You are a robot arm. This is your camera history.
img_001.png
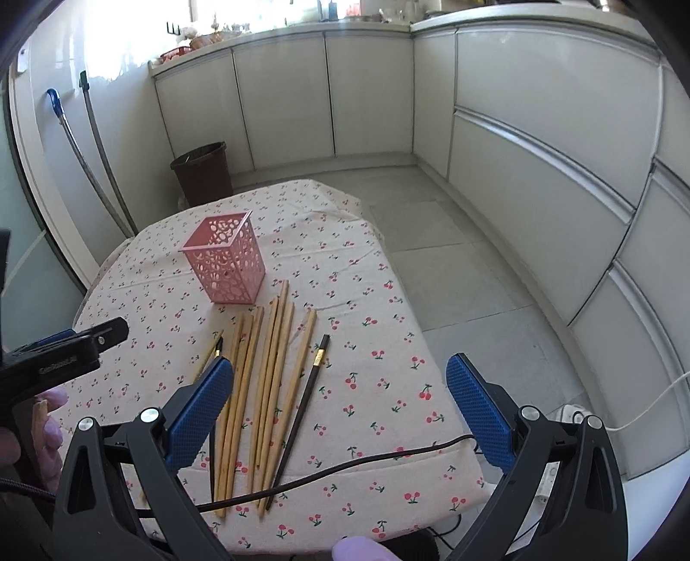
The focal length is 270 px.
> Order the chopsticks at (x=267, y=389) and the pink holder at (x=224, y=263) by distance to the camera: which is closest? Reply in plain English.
From the camera's viewpoint, the closer of the chopsticks at (x=267, y=389) and the pink holder at (x=224, y=263) is the chopsticks.
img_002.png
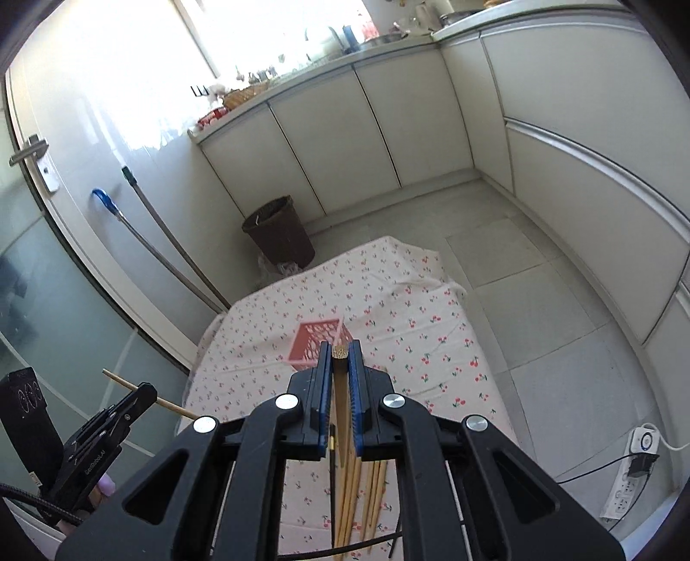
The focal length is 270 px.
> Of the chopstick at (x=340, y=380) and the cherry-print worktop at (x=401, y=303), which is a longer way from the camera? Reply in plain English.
Between the chopstick at (x=340, y=380) and the cherry-print worktop at (x=401, y=303), the more distant from the lens is the cherry-print worktop.
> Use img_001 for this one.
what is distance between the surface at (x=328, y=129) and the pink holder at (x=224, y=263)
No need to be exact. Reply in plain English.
A string stretched from the surface at (x=328, y=129) to the pink holder at (x=224, y=263) would measure 1082 mm.
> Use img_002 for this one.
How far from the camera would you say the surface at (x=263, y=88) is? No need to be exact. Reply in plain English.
The picture puts the surface at (x=263, y=88) at a depth of 1004 mm.
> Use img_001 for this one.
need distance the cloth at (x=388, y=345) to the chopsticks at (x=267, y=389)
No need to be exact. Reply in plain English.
Taking depth into account, the cloth at (x=388, y=345) and the chopsticks at (x=267, y=389) are 140 mm apart.
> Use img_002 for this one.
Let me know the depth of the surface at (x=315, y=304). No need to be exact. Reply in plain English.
The depth of the surface at (x=315, y=304) is 575 mm.
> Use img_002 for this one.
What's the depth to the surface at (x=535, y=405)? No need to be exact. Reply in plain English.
The camera depth at the surface at (x=535, y=405) is 435 mm.
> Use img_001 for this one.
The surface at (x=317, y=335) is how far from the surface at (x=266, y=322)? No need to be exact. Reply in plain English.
The actual distance between the surface at (x=266, y=322) and the surface at (x=317, y=335) is close to 69 mm.
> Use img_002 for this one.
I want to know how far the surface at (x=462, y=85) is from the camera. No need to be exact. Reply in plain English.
The surface at (x=462, y=85) appears at a camera distance of 782 mm.
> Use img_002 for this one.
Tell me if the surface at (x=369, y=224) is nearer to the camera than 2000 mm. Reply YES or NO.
YES.
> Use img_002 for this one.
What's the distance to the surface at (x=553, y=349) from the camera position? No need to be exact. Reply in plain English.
Along the camera's viewing axis, the surface at (x=553, y=349) is 499 mm out.
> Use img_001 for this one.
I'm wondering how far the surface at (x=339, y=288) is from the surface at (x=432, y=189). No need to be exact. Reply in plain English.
From the surface at (x=432, y=189) to the surface at (x=339, y=288) it is 971 mm.
